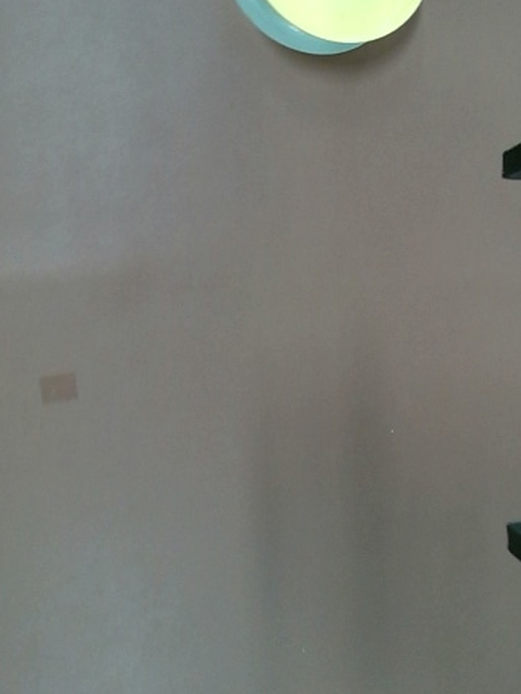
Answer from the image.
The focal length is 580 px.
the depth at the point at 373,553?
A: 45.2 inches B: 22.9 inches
B
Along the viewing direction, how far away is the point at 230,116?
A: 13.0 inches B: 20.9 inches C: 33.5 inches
B
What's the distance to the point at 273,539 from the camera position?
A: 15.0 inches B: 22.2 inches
B
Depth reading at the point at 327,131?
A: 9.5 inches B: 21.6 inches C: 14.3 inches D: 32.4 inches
B
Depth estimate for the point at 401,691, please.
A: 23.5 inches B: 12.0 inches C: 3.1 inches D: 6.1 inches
A
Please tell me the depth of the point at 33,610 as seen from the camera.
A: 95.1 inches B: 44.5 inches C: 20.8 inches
C
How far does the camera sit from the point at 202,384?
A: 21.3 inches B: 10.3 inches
A
